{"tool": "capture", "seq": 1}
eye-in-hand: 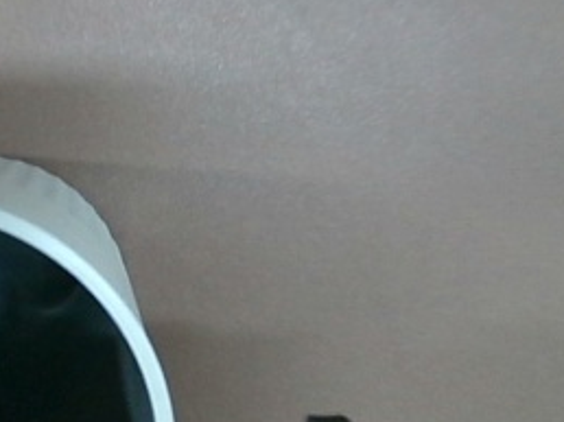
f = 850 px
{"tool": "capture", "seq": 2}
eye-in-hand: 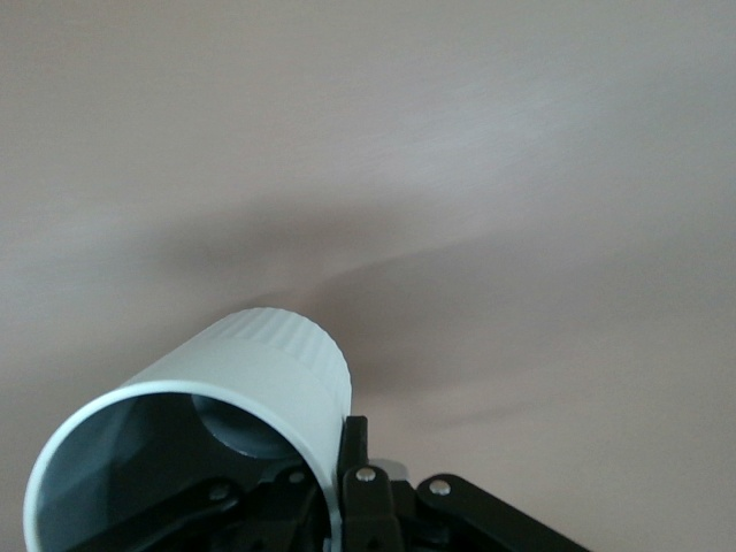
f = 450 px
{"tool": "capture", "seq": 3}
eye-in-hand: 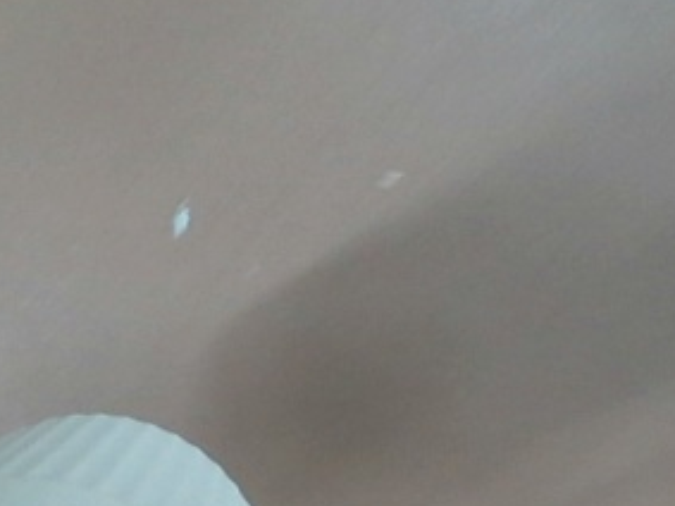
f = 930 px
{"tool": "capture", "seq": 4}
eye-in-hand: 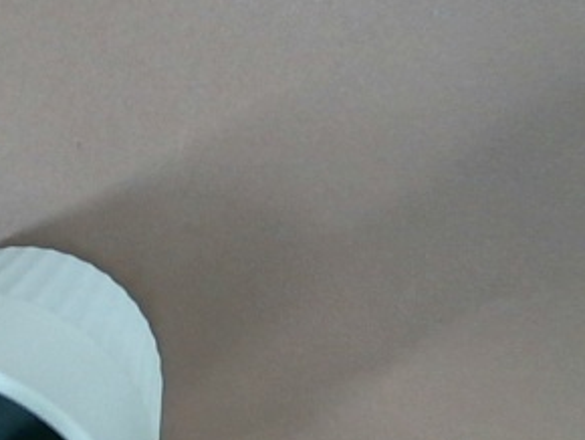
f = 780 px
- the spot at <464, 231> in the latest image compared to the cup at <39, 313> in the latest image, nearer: the cup at <39, 313> in the latest image
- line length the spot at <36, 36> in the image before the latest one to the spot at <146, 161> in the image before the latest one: 4.6 cm
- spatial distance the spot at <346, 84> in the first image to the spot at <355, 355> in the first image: 7.0 cm
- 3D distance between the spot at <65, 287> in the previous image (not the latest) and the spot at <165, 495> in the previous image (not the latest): 13.7 cm
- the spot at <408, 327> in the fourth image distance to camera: 21.7 cm
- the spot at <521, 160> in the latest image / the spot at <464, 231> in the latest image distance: 2.3 cm
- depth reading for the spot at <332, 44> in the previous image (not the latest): 26.4 cm
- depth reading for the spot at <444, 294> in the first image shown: 23.1 cm
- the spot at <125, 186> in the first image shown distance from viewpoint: 20.9 cm
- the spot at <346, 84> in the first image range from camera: 21.7 cm
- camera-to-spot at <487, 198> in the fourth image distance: 21.3 cm
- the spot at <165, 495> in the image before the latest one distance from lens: 14.7 cm
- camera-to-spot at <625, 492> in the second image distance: 25.8 cm
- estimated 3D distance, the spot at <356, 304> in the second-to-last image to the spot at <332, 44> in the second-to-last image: 7.3 cm
